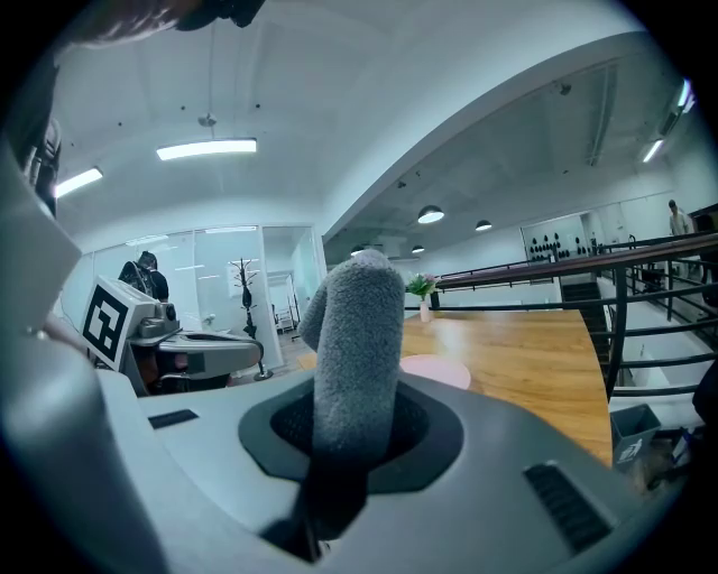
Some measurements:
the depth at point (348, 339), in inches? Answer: About 2.6 in
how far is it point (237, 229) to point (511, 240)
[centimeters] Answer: About 699.4 cm
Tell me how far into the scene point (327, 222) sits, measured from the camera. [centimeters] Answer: About 303.4 cm
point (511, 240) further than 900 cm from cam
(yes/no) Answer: No
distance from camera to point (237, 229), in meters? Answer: About 2.430 m
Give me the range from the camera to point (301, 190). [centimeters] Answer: About 298.8 cm
